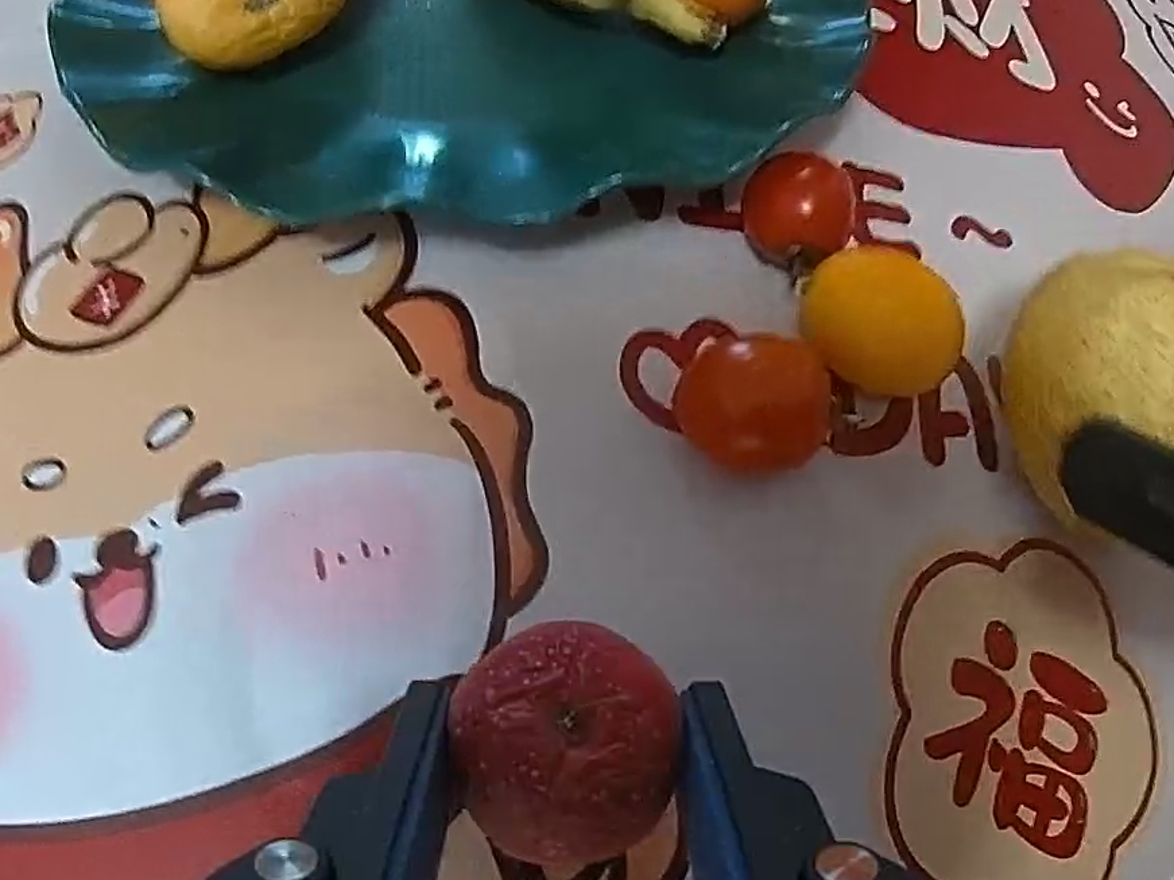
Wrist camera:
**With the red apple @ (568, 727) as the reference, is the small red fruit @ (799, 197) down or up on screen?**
up

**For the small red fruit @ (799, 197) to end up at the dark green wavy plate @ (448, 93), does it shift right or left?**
left

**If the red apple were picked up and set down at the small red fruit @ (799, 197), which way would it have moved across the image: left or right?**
right

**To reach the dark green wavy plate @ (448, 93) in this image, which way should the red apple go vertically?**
up

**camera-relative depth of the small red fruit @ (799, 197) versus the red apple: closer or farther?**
farther

